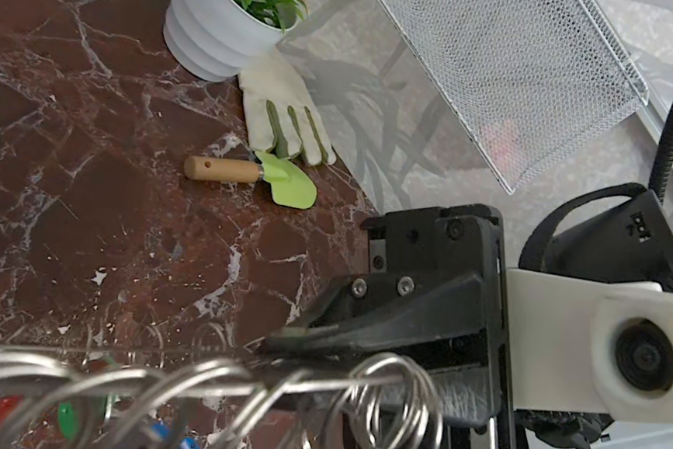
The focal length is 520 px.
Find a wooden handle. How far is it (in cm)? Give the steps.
Position in the image: (206, 170)
Edge pixels: (183, 167), (260, 172)
Size in the image = √((260 − 183)² + (172 − 167)²) = 77 px
Real size ≈ 8.4 cm
Distance from the camera = focal length × real size / size in the image = 520 × 8.4 / 77 = 56.7 cm
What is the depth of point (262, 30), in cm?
56.6
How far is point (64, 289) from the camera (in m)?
0.401
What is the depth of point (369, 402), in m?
0.155
